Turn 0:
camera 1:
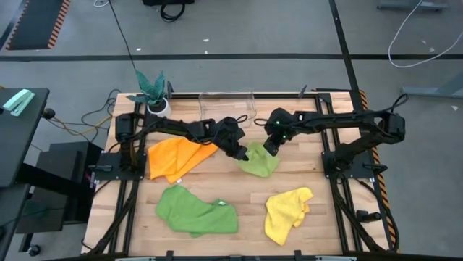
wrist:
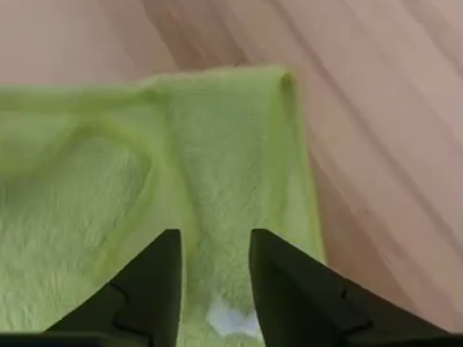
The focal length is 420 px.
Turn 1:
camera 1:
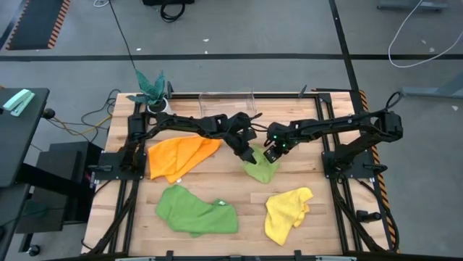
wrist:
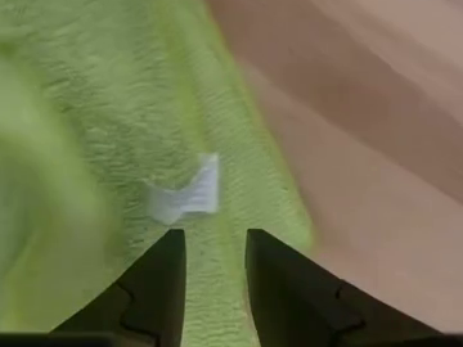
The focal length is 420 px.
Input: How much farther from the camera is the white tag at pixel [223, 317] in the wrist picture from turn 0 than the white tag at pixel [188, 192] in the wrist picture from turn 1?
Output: 2.4 centimetres.
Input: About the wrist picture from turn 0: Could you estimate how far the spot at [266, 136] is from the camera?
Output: 18.3 centimetres.
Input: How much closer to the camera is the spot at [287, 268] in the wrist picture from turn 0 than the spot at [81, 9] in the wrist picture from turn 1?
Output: 6.3 centimetres.
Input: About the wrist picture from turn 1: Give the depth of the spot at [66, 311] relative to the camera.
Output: 16.4 centimetres.
